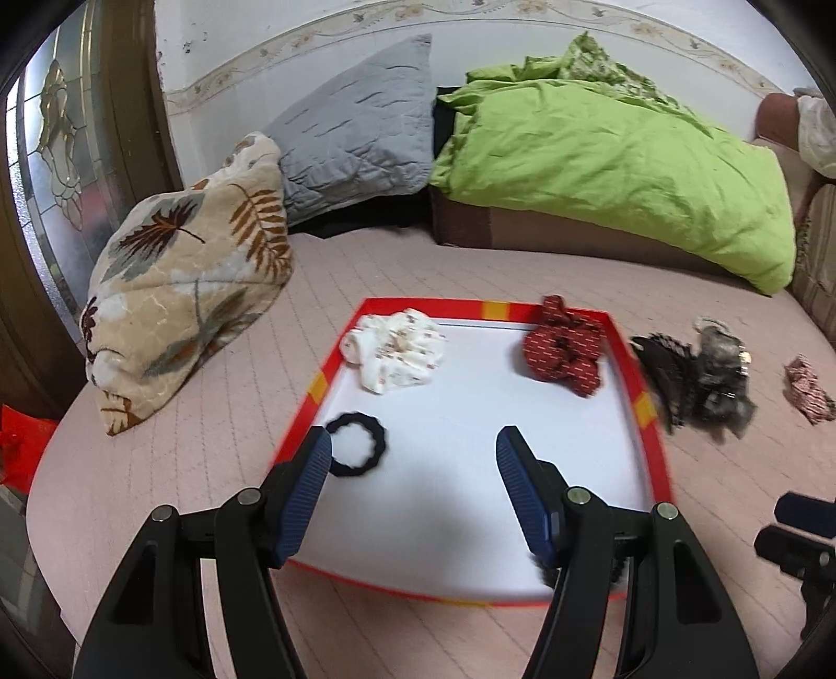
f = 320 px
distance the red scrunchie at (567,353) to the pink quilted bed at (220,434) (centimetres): 32
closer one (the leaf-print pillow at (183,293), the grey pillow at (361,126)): leaf-print pillow
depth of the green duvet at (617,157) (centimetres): 33
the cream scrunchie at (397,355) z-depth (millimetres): 266
